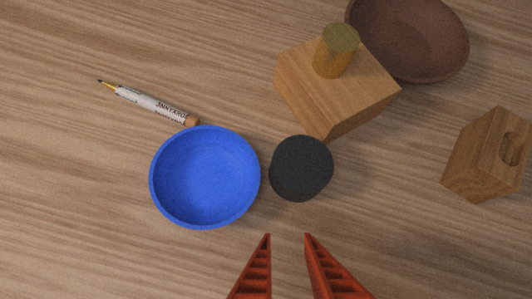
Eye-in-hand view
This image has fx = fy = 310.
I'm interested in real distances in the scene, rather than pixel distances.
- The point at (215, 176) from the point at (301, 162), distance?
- 7 centimeters
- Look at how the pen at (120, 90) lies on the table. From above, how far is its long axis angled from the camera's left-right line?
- 24°
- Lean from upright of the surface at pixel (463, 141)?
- 0°
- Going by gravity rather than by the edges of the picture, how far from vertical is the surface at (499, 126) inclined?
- 90°
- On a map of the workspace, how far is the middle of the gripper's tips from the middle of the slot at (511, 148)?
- 19 centimeters
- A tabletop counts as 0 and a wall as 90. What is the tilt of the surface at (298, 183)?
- 0°
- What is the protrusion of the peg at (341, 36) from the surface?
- 3 centimeters
